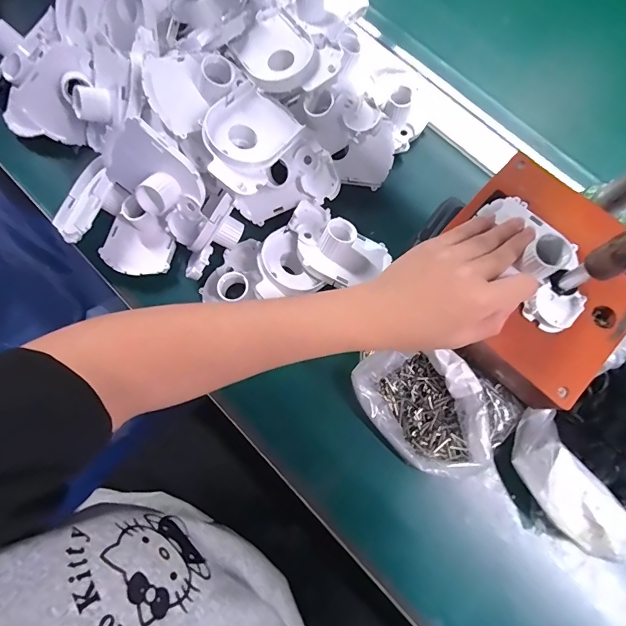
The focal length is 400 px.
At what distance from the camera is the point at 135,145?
13.05 inches

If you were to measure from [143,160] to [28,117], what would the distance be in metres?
0.14

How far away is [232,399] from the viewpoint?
1.129 ft

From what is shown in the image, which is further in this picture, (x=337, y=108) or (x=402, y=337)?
(x=337, y=108)

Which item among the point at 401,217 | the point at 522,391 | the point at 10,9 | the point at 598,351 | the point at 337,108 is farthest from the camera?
the point at 10,9

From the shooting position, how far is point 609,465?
0.31 meters

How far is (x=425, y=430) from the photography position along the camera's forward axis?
1.113 ft

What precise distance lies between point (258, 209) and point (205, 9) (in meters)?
0.17

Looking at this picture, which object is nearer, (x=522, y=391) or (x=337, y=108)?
(x=522, y=391)

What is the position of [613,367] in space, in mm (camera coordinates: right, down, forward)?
(245, 45, 327)

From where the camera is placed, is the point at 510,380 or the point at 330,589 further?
the point at 330,589

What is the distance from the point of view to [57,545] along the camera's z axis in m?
0.21

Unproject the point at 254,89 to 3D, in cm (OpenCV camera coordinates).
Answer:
(-5.0, -19.1, 34.1)

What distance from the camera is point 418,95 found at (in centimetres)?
41.8

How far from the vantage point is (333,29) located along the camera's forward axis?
0.37 m

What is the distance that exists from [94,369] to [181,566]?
133 mm

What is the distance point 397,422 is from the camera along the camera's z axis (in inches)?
13.32

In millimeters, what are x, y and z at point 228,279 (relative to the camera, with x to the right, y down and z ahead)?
(-74, -29, 353)

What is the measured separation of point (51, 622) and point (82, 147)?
40.8cm

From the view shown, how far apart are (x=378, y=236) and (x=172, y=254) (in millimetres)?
200

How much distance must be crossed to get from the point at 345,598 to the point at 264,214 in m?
0.41

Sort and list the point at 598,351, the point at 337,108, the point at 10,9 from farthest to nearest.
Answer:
1. the point at 10,9
2. the point at 337,108
3. the point at 598,351

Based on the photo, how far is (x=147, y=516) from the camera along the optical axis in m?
0.26
